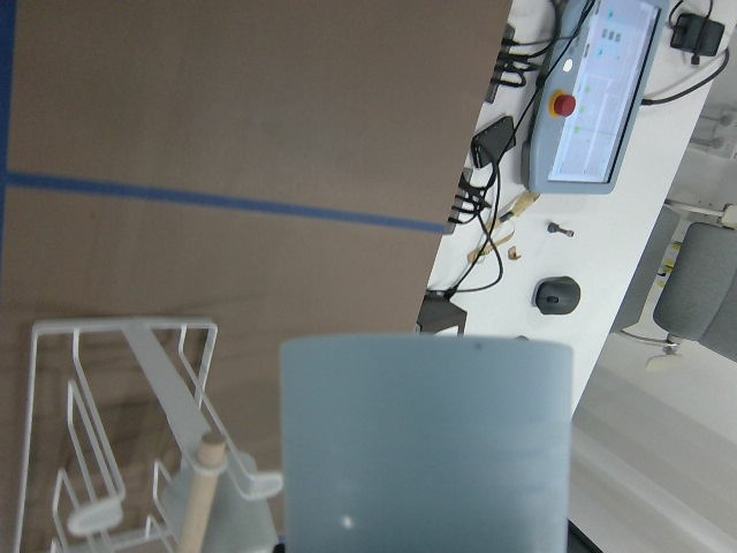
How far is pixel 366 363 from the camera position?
100 millimetres

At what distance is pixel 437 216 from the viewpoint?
1.838 ft

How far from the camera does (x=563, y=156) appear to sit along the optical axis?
76.6cm

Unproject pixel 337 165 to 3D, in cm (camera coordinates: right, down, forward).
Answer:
(-2.8, -9.6, 46.7)

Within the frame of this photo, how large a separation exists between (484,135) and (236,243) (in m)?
0.38

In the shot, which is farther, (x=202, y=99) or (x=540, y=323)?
(x=540, y=323)

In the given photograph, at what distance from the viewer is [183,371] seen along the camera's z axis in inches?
17.99

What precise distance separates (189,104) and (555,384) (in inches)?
13.67

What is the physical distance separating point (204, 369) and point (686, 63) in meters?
0.93

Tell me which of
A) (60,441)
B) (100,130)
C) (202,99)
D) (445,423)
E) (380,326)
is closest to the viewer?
(445,423)

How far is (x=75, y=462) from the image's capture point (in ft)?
1.42

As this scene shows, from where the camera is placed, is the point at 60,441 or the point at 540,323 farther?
the point at 540,323

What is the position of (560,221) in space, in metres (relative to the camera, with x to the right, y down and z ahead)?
(0.313, -0.087, 0.875)

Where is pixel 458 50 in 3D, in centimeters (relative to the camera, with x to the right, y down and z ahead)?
(8.3, -20.8, 49.4)

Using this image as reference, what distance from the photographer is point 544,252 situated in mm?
884

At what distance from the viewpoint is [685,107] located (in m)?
0.96

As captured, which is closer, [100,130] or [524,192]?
[100,130]

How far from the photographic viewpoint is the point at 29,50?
1.029ft

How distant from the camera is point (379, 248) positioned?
1.749 ft

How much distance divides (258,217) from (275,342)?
0.13m

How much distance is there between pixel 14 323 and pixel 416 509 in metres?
0.37

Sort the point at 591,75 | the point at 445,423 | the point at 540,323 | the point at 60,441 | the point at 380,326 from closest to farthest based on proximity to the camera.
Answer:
the point at 445,423 < the point at 60,441 < the point at 380,326 < the point at 591,75 < the point at 540,323

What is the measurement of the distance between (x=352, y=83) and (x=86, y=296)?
0.874 feet
